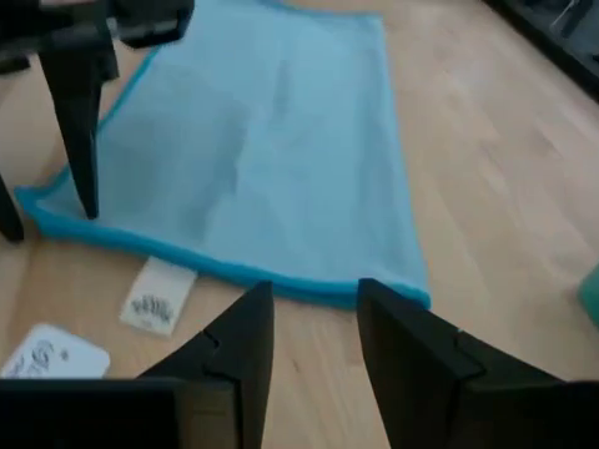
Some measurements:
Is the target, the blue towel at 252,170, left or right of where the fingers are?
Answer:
Left.
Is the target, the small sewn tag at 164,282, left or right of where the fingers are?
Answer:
Left.
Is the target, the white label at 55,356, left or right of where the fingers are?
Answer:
Left.
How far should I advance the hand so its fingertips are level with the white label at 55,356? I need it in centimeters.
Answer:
3.6 centimeters.
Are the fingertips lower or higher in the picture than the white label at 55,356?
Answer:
Higher.
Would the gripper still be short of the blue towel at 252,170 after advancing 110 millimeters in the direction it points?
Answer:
Yes.
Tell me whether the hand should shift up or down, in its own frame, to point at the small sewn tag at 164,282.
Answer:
Down.
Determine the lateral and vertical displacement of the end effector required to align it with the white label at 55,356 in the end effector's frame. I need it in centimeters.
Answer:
9.8 centimeters to the left, 4.9 centimeters down.
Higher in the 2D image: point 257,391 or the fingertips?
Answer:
The fingertips.
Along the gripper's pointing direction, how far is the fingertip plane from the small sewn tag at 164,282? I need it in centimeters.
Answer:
7.4 centimeters.
